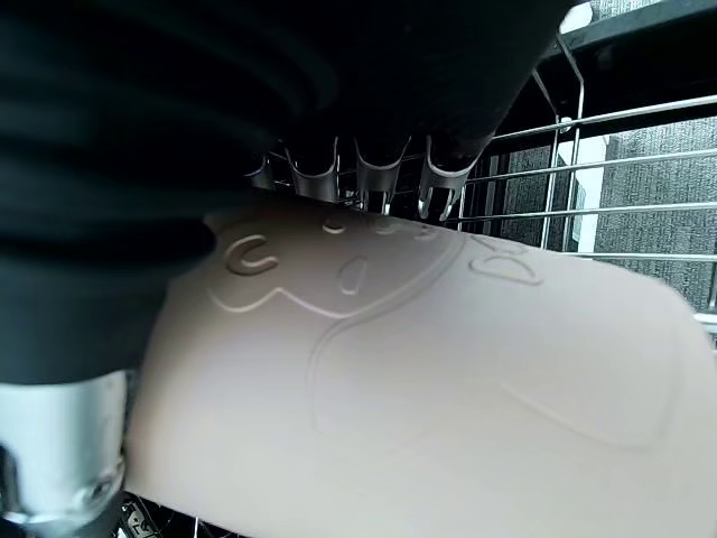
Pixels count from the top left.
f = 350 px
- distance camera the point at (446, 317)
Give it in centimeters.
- Roughly 7.4 centimeters
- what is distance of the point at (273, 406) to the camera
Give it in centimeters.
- Roughly 6.9 centimeters
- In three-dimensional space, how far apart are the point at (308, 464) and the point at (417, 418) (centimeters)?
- Roughly 2.2 centimeters
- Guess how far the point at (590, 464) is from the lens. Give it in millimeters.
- Roughly 61 millimeters
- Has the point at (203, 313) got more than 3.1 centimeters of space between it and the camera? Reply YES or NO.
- YES
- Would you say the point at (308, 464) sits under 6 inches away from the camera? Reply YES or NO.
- YES
